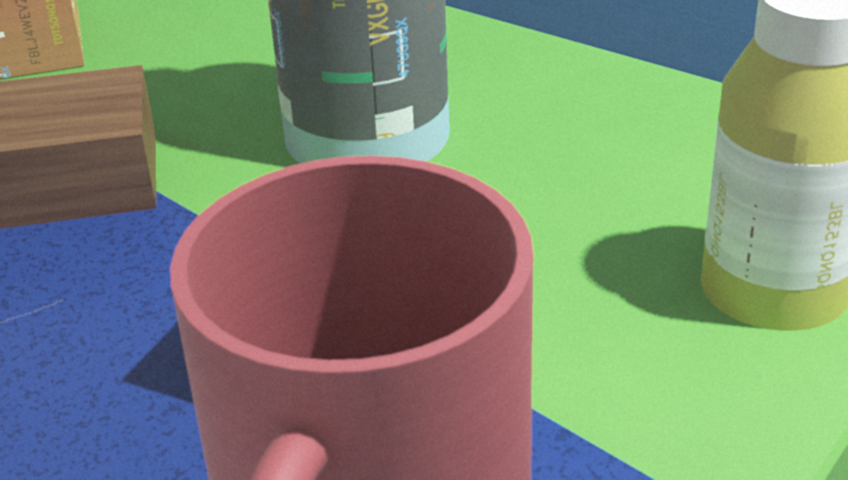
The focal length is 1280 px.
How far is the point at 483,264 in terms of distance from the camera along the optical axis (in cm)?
26.6

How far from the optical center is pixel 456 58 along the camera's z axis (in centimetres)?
51.1

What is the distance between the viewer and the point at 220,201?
10.11 inches

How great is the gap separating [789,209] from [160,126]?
0.239 m

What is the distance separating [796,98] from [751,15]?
0.317 meters

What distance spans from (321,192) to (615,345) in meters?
0.129

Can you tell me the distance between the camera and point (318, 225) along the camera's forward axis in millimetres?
274

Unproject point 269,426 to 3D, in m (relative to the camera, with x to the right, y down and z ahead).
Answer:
(-0.027, 0.033, 0.225)

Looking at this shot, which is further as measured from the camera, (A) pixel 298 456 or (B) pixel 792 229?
(B) pixel 792 229

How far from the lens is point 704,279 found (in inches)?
15.04

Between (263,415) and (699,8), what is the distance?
477 millimetres

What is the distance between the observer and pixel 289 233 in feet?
0.890

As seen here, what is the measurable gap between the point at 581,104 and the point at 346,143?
0.096 m

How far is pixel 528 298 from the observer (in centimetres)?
23.5

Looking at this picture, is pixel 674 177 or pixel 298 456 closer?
pixel 298 456

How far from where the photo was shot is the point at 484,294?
0.886ft

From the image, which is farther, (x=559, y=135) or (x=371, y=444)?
(x=559, y=135)

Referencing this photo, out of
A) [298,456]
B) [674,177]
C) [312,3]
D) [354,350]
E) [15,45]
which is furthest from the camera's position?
[15,45]

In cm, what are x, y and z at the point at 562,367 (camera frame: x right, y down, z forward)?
(3.9, 3.6, 35.9)

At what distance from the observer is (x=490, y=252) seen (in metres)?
0.261

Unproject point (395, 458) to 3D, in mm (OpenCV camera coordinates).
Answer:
(-5, 39, 227)

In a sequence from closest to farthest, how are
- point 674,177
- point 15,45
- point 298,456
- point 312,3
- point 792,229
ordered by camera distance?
1. point 298,456
2. point 792,229
3. point 312,3
4. point 674,177
5. point 15,45

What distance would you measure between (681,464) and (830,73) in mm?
106
